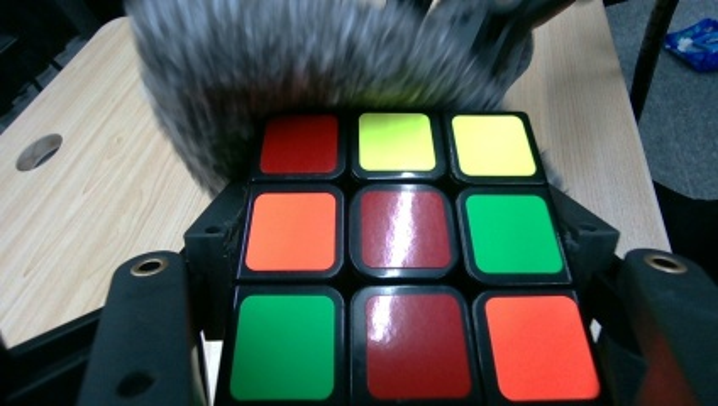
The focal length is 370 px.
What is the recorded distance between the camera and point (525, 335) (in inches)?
2.57

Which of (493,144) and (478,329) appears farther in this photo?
(493,144)

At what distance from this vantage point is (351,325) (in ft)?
0.219

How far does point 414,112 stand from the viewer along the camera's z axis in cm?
9.6

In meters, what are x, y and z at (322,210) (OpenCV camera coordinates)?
(-0.008, 0.002, 0.080)

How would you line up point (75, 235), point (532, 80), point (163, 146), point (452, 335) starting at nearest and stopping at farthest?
point (452, 335) → point (532, 80) → point (75, 235) → point (163, 146)

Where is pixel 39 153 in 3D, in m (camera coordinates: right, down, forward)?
(-0.322, -0.050, 0.368)

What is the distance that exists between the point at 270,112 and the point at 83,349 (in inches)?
2.43

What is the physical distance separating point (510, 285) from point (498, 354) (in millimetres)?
14

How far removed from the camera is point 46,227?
0.301 m

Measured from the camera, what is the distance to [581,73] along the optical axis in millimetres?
260

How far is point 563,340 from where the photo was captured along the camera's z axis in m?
0.065

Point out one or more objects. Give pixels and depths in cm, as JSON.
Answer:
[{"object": "scrambled puzzle cube", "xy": [407, 254], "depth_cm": 7.4}]

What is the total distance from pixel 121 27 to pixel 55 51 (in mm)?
1673

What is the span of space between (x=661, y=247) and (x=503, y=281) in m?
0.167

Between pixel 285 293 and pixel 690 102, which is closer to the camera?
pixel 285 293

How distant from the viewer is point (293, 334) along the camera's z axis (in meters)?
0.066

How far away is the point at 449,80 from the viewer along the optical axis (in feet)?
0.300
